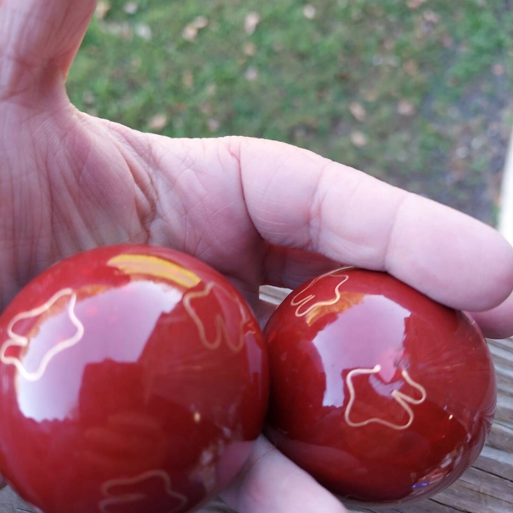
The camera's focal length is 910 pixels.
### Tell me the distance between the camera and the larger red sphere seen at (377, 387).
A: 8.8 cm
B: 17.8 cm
B

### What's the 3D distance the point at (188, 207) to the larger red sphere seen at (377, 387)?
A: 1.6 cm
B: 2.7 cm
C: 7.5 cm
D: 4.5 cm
C

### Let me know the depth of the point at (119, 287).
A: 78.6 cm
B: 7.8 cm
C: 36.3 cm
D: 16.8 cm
D

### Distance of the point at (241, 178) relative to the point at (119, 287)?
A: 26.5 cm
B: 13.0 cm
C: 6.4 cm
C

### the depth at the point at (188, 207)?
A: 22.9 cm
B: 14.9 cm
A

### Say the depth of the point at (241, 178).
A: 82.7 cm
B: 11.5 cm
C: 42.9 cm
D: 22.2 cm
D

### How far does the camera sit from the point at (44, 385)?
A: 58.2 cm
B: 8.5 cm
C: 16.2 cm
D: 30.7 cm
C

